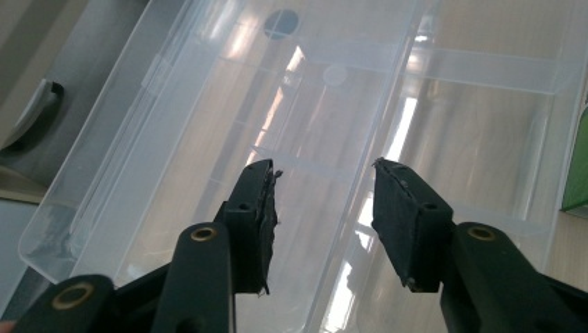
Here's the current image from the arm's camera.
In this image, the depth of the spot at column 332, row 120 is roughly 0.339m.
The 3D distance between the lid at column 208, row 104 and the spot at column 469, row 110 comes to 0.307m.
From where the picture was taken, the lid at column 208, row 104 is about 0.402m away.
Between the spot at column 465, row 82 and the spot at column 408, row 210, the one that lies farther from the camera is the spot at column 465, row 82.
